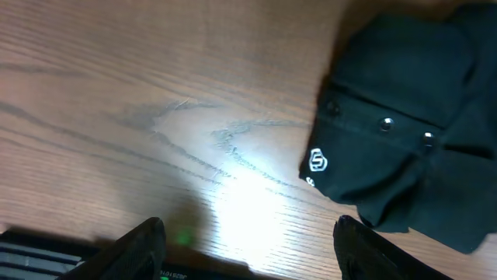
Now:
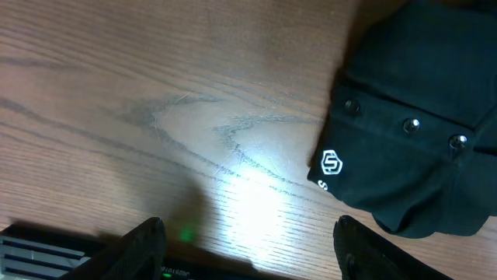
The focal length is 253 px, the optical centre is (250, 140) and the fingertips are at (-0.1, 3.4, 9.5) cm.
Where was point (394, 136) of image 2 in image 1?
[371, 134]
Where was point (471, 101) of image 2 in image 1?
[439, 103]
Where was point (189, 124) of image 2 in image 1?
[188, 129]
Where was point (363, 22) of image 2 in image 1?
[345, 34]
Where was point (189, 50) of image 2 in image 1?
[189, 58]
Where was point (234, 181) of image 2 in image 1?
[231, 184]
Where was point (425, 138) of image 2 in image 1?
[398, 135]
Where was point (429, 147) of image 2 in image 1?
[402, 144]
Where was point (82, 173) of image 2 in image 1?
[81, 177]
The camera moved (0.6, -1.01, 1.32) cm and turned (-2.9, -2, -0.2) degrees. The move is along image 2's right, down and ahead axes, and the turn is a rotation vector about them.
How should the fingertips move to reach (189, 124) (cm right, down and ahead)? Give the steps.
In image 1: (188, 129)
Lens distortion: small
With the camera's turn undone = (188, 129) rotated by (2.9, 2, 0.2) degrees = (197, 116)
Shift in x = 197 − 189 = 8 px, too small to triangulate
Estimated depth ≈ 26.2 cm
Right of the camera = (x − centre x) × depth / focal length = (189 − 250) × 26.2 / 253 = -6.3 cm
Down from the camera = (y − centre y) × depth / focal length = (124 − 140) × 26.2 / 253 = -1.7 cm
From the fingertips = (right, down, depth) − fingertips = (-6.3, -1.7, 26.2) − (-0.1, 3.4, 9.5) = (-6.2, -5.1, 16.7) cm
Between the fingers? no
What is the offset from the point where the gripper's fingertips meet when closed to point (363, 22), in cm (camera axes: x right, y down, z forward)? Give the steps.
In image 1: (345, 34)
Lens distortion: small
With the camera's turn undone = (345, 34) rotated by (2.9, 2, 0.2) degrees = (358, 17)
Shift in x = 358 − 363 = -5 px, too small to triangulate
Estimated depth ≈ 22.6 cm
Right of the camera ≈ 10.1 cm
Down from the camera ≈ -10.7 cm
From the fingertips = (right, down, depth) − fingertips = (10.1, -10.7, 22.6) − (-0.1, 3.4, 9.5) = (10.2, -14.1, 13.1) cm
Between the fingers? no
